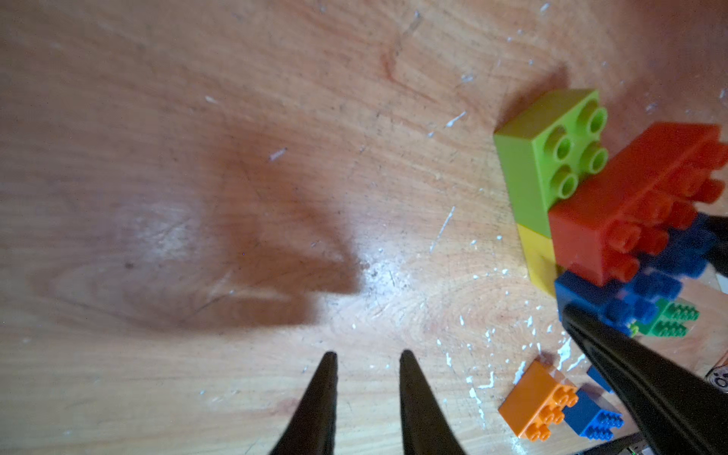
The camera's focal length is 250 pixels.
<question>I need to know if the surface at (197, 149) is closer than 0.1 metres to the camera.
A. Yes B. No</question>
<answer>A</answer>
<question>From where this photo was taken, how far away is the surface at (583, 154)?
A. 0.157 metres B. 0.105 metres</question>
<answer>B</answer>
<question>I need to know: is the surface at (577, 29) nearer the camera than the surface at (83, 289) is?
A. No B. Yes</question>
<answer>A</answer>
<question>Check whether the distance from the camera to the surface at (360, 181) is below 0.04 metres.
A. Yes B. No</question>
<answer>B</answer>
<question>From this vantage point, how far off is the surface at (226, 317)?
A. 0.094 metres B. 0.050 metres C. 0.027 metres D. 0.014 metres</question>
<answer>A</answer>
